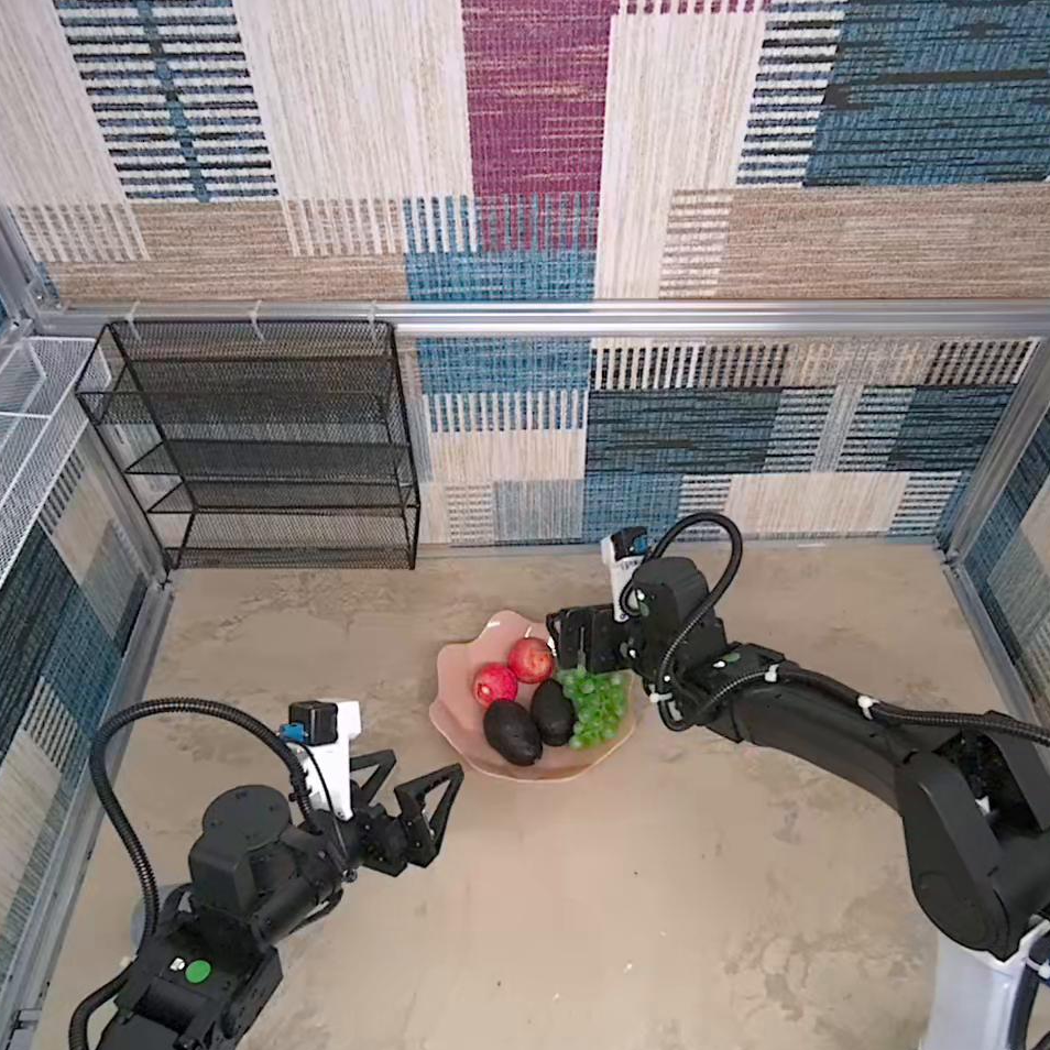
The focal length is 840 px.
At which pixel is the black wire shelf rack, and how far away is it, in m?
(234, 445), 1.124 m
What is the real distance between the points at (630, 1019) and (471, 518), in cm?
70.5
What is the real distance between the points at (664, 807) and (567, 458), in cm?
49.5
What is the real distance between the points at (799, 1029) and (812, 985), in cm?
4.5
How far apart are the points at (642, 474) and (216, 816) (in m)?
0.80
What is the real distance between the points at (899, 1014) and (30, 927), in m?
0.94
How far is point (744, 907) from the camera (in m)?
0.90
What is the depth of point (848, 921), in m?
0.89
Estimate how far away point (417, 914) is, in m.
0.90
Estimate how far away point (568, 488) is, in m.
1.20
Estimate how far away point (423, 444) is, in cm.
113.6
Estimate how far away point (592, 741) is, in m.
0.97
